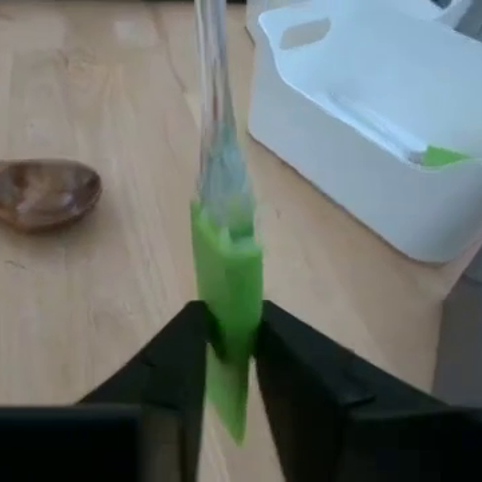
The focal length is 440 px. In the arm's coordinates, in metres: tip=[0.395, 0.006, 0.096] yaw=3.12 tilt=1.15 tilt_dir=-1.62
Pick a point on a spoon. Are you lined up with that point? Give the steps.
Spoon: pixel (39, 192)
Going straight down, the gripper lands at: (227, 318)
Offset right in the image ≈ -0.090 m
Offset up in the image ≈ 0.132 m
Image right, in the arm's axes = (cos(yaw), sin(yaw)) = (cos(3.12), sin(3.12)) = (-1.000, 0.022)
Image up, in the arm's axes = (-sin(yaw), cos(yaw)) = (-0.022, -1.000)
Move = offset right × image right + offset up × image up = -0.090 × (-1.000, 0.022) + 0.132 × (-0.022, -1.000) = (0.087, -0.134) m
New position = tip + move = (0.395, 0.006) + (0.087, -0.134) = (0.482, -0.128) m
Distance to move = √(0.087² + (-0.134)²) = 0.160 m
Lined up (within 0.02 m)? 0.160 ≥ 0.02, so no
